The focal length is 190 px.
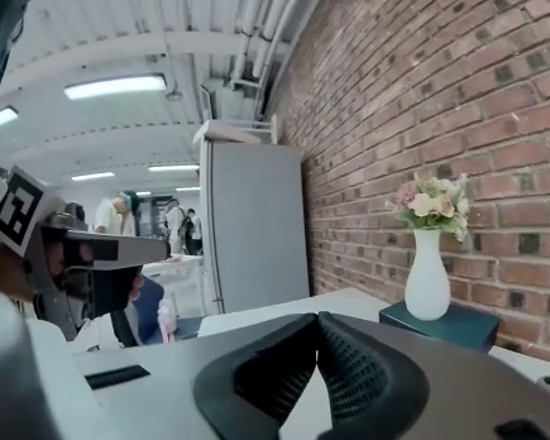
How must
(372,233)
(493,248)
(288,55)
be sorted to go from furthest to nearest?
(288,55), (372,233), (493,248)

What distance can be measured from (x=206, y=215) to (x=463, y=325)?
1.10 meters

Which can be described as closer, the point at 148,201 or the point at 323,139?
the point at 323,139

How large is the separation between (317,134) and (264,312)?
0.96 meters

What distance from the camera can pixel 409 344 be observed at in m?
0.06

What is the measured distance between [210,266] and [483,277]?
1.11 m

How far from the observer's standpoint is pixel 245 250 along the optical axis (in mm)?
1058

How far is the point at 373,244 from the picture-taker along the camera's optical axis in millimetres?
644

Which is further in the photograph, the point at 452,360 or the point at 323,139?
the point at 323,139

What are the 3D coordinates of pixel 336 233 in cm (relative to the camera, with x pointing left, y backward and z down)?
(-30.2, -89.9, 6.7)

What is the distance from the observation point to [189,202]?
3.77 metres

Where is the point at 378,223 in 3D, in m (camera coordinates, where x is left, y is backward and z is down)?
(-0.366, -0.610, 0.012)

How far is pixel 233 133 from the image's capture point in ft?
3.39

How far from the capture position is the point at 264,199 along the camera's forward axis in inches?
42.92

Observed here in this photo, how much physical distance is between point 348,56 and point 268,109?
190.2cm

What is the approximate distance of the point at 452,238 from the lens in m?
0.34

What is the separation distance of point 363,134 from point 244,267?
34.78 inches

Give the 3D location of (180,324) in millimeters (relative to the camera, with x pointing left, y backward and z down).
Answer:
(688, -1229, 717)

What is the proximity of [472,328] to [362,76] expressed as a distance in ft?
2.98

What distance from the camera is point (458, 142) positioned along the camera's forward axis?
300 mm

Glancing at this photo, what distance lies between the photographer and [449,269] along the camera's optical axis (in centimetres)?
34.6

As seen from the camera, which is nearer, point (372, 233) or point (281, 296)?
point (372, 233)

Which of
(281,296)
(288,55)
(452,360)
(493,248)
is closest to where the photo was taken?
(452,360)
